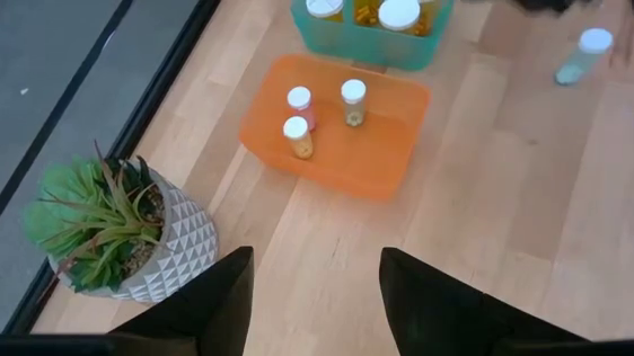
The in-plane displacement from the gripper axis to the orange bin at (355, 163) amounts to 0.077 metres to the right and 0.048 metres down.
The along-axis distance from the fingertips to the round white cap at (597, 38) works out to 0.306 metres.
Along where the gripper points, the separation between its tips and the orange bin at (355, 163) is 0.339 metres.
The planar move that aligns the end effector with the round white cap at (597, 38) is 0.307 metres to the right and 0.090 metres up.
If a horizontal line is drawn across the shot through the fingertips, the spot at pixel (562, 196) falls above it.
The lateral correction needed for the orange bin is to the right.
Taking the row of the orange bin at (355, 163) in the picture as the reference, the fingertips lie below it.
